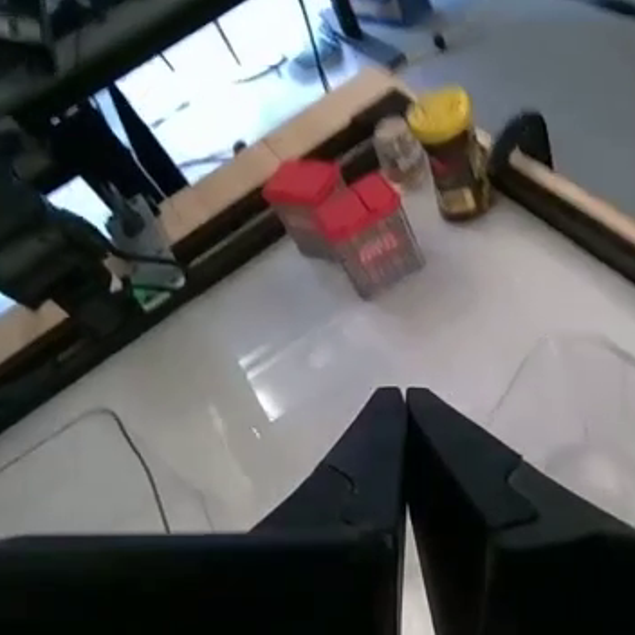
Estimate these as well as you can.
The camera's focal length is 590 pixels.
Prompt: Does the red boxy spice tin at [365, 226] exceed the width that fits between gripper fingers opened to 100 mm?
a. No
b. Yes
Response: a

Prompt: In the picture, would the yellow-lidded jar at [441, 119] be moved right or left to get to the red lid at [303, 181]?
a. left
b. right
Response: a

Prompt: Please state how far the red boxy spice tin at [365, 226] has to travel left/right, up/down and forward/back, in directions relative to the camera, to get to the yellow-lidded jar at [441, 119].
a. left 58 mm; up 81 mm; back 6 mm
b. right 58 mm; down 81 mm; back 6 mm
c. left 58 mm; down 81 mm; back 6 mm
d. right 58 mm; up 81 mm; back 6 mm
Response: d

